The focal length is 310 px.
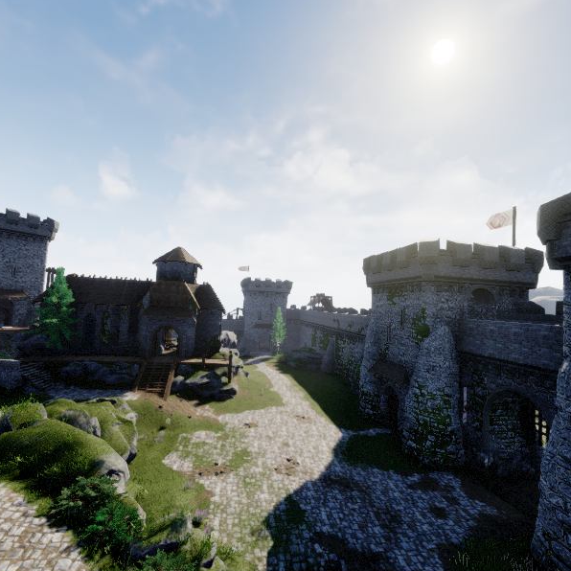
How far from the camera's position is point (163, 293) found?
1415 inches

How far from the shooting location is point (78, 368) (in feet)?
98.5

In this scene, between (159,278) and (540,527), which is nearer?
(540,527)

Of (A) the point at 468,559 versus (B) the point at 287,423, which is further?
(B) the point at 287,423

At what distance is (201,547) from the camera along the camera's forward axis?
36.0 ft

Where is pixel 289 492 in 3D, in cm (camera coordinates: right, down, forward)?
(24, 1217, 1782)

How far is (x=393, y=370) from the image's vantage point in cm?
2835

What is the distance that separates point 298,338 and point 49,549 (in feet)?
225

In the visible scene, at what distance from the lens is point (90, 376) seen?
29965 mm

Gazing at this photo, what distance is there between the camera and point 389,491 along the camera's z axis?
19.2m

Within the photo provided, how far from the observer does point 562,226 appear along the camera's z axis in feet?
49.2

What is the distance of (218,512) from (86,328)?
100 feet

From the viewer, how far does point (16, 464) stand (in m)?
13.8

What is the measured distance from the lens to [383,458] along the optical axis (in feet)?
77.2

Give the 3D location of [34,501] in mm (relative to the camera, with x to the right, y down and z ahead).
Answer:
(-9949, 8602, 11926)

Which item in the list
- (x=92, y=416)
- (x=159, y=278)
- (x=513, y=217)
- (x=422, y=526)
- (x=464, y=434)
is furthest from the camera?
(x=159, y=278)

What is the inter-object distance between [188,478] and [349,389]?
95.5 feet

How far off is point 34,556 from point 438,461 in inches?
943

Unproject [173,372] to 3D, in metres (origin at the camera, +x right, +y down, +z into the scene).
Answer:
(-11.69, 9.14, 31.76)

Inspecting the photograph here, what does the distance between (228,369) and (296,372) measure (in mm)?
19287

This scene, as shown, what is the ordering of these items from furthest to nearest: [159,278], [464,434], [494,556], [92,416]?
[159,278] > [464,434] > [92,416] > [494,556]

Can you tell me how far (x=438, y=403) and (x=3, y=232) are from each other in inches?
2337

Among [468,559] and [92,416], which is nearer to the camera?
[468,559]
